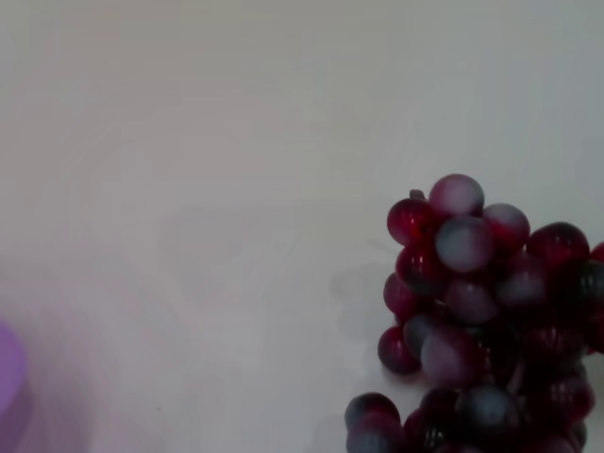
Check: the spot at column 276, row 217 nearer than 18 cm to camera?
no
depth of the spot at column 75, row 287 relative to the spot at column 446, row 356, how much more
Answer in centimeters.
11.3 cm
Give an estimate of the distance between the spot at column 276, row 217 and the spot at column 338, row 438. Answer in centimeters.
12.7 cm
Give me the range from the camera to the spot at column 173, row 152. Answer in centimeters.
36.7 cm
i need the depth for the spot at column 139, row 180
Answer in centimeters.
35.4 cm
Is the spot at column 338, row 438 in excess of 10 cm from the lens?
yes
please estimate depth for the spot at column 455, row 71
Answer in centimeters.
37.8 cm
